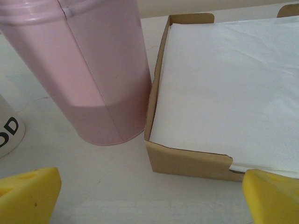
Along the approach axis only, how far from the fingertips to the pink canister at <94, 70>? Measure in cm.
5.7 centimetres
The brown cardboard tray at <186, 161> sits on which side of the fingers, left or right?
right
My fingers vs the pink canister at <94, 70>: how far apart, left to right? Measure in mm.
40 millimetres left
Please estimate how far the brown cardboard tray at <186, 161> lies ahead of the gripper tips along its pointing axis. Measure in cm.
3.8 centimetres
